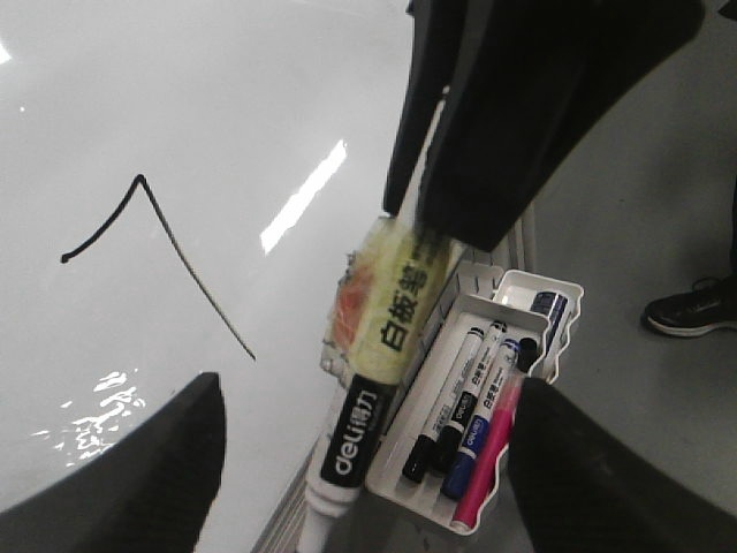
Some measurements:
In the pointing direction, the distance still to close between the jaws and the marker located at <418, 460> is 25.4 centimetres.
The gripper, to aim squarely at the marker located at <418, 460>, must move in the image down.
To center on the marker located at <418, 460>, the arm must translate right.
